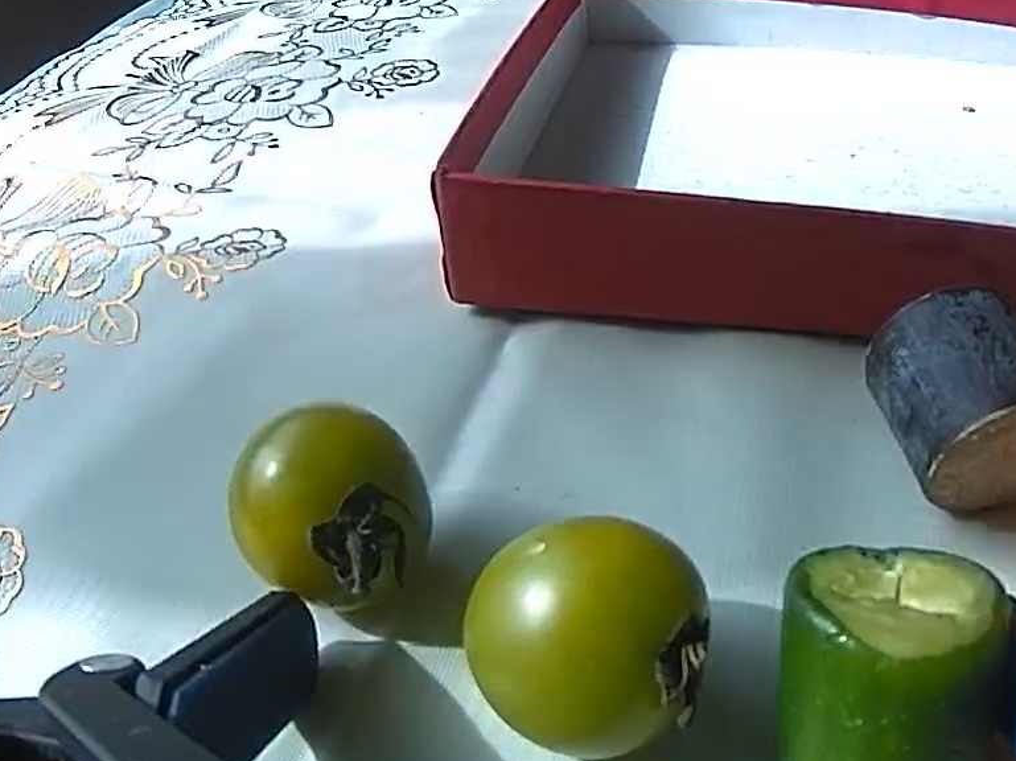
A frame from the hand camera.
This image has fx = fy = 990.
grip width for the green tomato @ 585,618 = 0.03 m
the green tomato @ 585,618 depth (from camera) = 0.12 m
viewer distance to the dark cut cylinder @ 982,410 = 0.16 m
